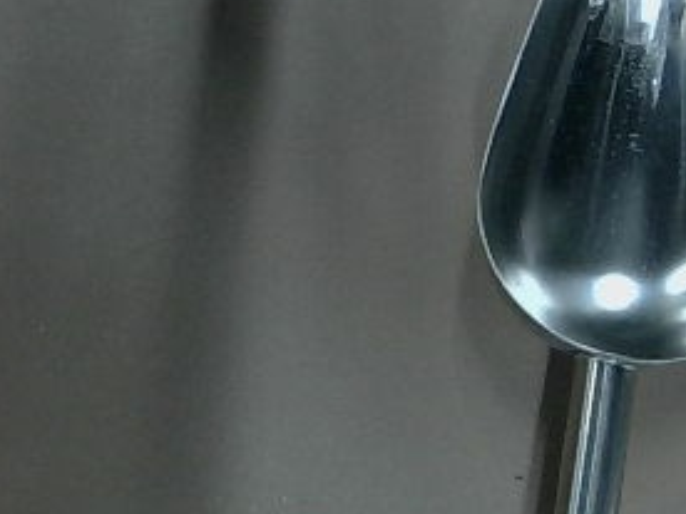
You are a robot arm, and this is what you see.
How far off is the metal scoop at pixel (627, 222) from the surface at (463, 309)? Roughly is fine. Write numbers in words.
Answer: six centimetres
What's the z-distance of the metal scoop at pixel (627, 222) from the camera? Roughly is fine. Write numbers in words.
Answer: thirty-seven centimetres
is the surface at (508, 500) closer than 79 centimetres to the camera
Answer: yes
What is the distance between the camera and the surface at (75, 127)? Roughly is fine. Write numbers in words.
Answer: forty centimetres
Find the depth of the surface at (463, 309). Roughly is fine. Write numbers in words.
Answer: forty centimetres
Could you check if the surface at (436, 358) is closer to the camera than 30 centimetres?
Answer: no
